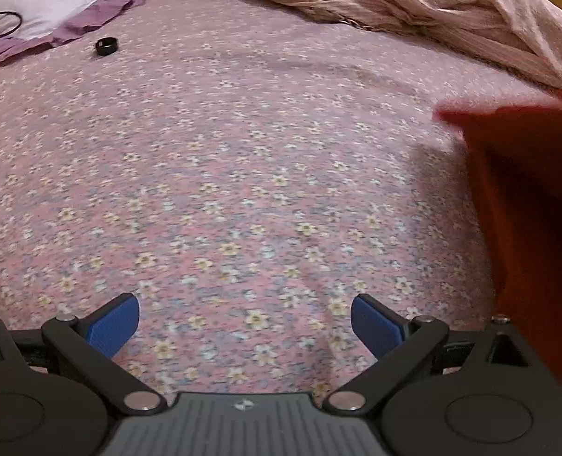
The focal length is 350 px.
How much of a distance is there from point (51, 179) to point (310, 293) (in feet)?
0.65

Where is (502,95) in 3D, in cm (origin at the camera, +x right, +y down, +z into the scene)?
(33.3, -19.0, 41.0)

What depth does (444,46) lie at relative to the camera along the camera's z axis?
0.49 metres

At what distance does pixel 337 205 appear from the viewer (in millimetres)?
232

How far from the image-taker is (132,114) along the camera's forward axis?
0.27 m

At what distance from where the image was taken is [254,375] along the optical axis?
15.8 cm

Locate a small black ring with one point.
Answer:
(106,45)

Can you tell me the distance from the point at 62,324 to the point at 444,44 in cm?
63.5

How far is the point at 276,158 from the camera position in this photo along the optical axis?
25.6 centimetres

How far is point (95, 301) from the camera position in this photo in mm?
167

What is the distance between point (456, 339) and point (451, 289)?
12.5 cm

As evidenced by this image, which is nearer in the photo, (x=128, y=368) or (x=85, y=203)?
(x=128, y=368)

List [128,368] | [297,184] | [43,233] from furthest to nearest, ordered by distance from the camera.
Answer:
1. [297,184]
2. [43,233]
3. [128,368]

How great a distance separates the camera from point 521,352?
0.07 metres

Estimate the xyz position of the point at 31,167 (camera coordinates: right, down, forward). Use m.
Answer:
(-0.191, -0.046, 0.215)

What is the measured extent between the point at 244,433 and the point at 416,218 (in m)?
0.21

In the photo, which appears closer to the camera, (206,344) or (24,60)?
(206,344)

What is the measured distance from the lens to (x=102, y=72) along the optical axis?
30.7 cm

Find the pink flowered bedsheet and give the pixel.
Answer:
(228, 148)
